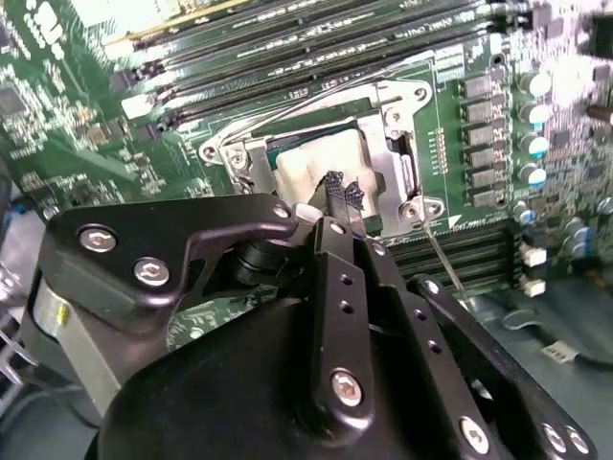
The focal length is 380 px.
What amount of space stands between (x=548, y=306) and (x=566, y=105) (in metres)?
0.101

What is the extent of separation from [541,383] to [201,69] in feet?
0.652

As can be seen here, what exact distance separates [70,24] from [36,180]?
0.075 meters

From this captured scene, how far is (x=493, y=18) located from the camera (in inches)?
5.51

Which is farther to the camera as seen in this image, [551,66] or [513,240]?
[513,240]

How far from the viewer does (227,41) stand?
0.145 metres

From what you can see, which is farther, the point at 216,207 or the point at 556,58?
the point at 556,58

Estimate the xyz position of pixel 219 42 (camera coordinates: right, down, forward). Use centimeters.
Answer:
(-3.3, -7.1, 14.5)

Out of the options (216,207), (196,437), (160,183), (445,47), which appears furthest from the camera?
(160,183)

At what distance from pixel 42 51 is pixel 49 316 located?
128 mm

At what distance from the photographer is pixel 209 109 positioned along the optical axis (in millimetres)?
159

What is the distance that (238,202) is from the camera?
10.6 cm

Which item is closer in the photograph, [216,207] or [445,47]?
[216,207]

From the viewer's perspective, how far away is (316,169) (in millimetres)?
165

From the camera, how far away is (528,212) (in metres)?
0.177

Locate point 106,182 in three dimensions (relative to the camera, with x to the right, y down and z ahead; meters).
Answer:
(-0.094, -0.022, 0.179)

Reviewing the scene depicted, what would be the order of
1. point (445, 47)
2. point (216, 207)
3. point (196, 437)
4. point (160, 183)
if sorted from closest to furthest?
point (196, 437) → point (216, 207) → point (445, 47) → point (160, 183)

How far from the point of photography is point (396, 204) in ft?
0.571

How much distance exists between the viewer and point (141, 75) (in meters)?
0.143

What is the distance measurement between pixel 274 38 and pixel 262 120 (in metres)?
0.032

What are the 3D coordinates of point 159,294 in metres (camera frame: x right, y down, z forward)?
(-0.026, 0.012, 0.068)

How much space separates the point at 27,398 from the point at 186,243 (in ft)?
0.799

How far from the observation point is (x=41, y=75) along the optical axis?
0.506ft
